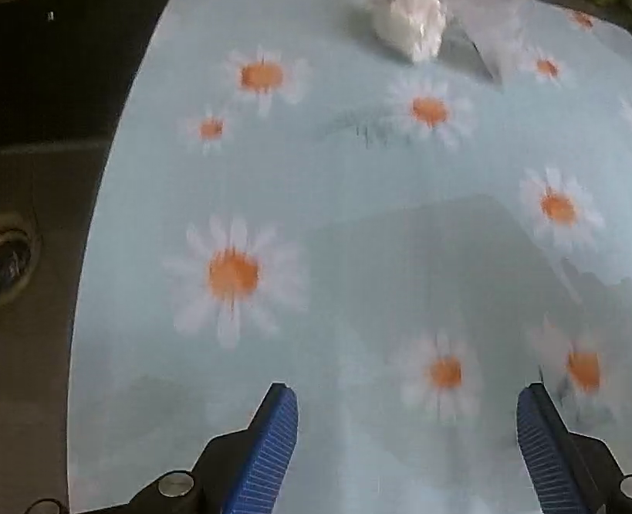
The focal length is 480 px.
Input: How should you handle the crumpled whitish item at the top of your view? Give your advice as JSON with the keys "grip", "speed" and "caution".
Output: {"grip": "light pinch from both sides", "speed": "slow", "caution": "it is partly out of view and its contents are unclear, so get a better view first and avoid squeezing hard"}
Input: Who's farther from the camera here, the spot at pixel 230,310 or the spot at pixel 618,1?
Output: spot at pixel 618,1
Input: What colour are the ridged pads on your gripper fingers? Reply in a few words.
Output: Blue
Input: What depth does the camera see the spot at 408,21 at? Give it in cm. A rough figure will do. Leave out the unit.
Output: 27
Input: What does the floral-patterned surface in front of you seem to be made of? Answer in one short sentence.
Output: It seems to be covered in smooth fabric or plastic sheeting.
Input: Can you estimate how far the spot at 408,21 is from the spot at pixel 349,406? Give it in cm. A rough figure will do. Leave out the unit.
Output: 23
